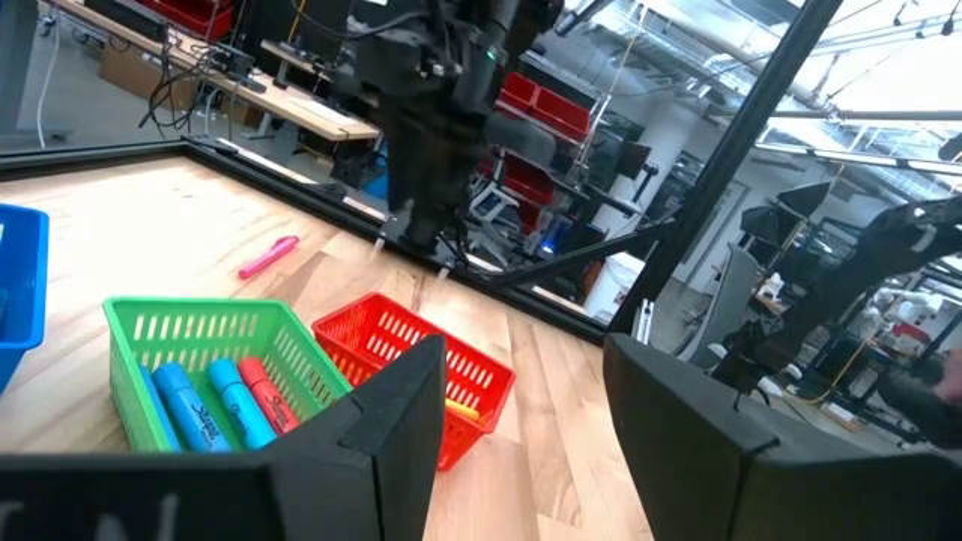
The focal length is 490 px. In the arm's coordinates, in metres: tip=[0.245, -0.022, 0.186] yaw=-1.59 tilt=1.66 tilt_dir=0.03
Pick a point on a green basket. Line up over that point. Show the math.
Green basket: pixel (212, 346)
Where the gripper would land: below the image
Offset right in the image ≈ -0.135 m
Offset up in the image ≈ 0.206 m
Image right, in the arm's axes = (cos(yaw), sin(yaw)) = (cos(-1.59), sin(-1.59)) = (-0.019, -1.000)
Image up, in the arm's axes = (-sin(yaw), cos(yaw)) = (1.000, -0.019)
Move = offset right * image right + offset up * image up = -0.135 * (-0.019, -1.000) + 0.206 * (1.000, -0.019) = (0.209, 0.131) m
Goal = tip + move = (0.245, -0.022) + (0.209, 0.131) = (0.454, 0.109) m
Length of the move = sqrt(0.209^2 + 0.131^2) = 0.247 m
Lined up before moving (within 0.02 m)? 0.247 >= 0.02, so no
